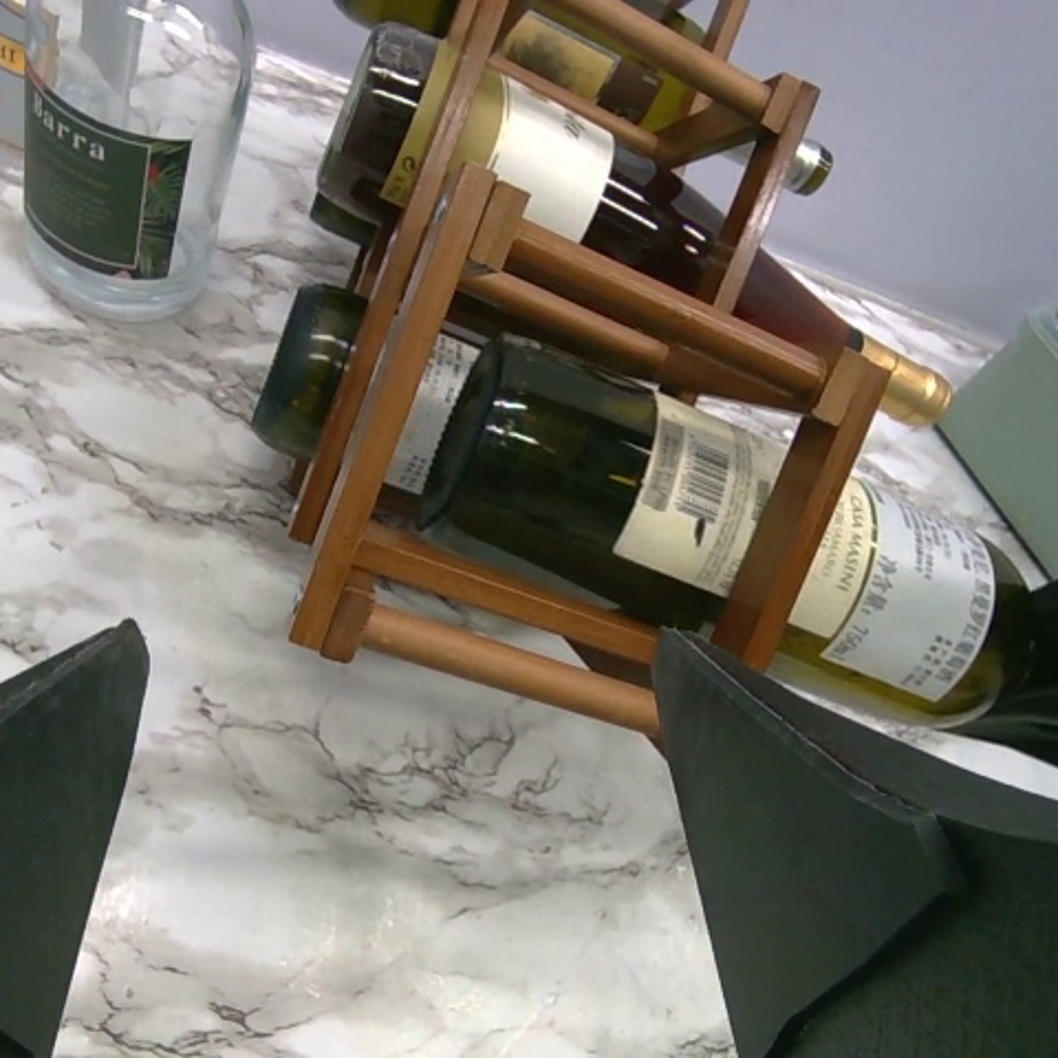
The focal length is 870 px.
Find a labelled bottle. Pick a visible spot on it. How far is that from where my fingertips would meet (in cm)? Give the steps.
Where the fingertips would meet: at (398, 649), depth: about 14.9 cm
Labelled bottle: at (137, 82), depth: about 34.2 cm
Forward = object depth - fingertip depth = 34.2 - 14.9 = 19.3 cm
Right of the fingertips: about -11.3 cm
Down from the fingertips: about -20.1 cm
Straight-line distance = sqrt(forward^2 + right^2 + down^2) = sqrt(19.3^2 + (-11.3)^2 + (-20.1)^2) = 30.1 cm
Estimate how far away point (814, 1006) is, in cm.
8.8
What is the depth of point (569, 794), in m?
0.405
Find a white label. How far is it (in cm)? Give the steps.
Position in the image: (554, 155)
Edge pixels: (499, 139), (602, 191)
Size in the image = sqrt((602 - 499)^2 + (191 - 139)^2) = 115 px
True size: about 4.6 cm
Distance = focal length * true size / size in the image = 870 * 4.6 / 115 = 34.8 cm
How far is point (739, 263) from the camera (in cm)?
32.9
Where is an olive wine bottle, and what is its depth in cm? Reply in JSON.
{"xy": [569, 468], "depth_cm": 25.4}
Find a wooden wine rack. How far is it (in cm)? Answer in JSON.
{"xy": [461, 236], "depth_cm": 20.5}
